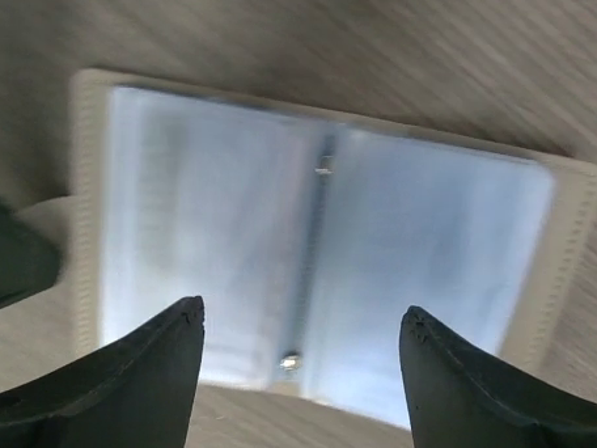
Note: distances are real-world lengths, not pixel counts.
How far off is pixel [261, 267] from pixel [80, 173]?

6.6 cm

How far off is pixel [554, 223] from pixel [164, 430]?

13.3 cm

How far off is pixel [140, 11] from pixel [39, 25]?

3.1 cm

